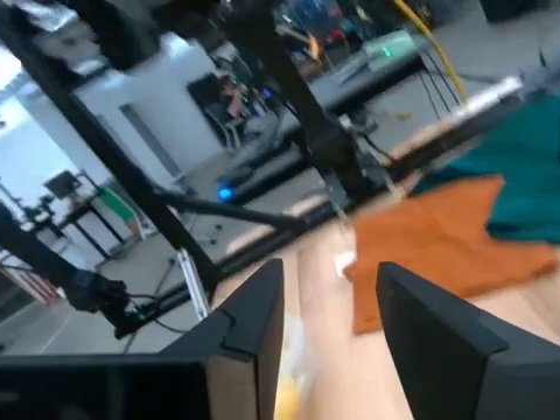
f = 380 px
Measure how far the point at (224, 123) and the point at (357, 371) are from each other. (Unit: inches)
191.7 in
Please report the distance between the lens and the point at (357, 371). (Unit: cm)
41.2 cm
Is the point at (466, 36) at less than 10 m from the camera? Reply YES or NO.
YES
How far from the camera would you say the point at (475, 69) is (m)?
3.449 m
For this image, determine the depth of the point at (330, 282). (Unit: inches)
22.8 in
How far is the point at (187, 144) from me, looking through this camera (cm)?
526.1 cm
